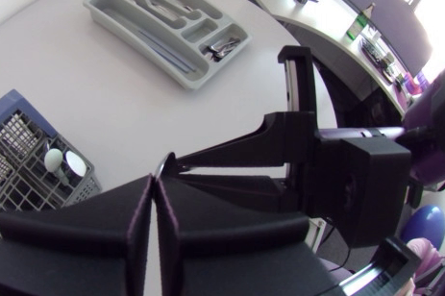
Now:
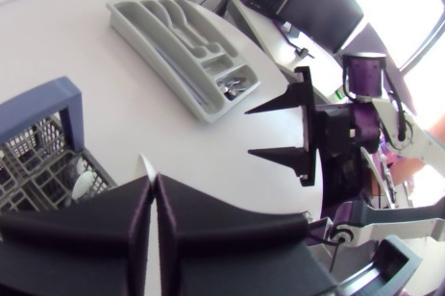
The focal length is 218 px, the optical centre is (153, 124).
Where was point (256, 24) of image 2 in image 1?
out of view
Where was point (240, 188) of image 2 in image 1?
hidden
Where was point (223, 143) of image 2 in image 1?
[215, 106]
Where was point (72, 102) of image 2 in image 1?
[21, 105]
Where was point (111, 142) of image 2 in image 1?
[104, 125]
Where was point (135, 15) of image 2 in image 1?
[113, 4]
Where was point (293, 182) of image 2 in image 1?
hidden
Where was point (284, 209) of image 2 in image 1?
hidden
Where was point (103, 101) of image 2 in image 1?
[93, 91]
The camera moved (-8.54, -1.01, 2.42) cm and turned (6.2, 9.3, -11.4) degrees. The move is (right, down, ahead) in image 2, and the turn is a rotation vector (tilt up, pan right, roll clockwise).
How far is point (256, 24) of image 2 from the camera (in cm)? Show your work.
Same point in image 1: out of view, so can't triangulate
Estimated depth ~ 92.0 cm
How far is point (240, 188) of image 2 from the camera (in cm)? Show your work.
Same point in image 1: hidden, so can't triangulate
Estimated depth ~ 37.6 cm
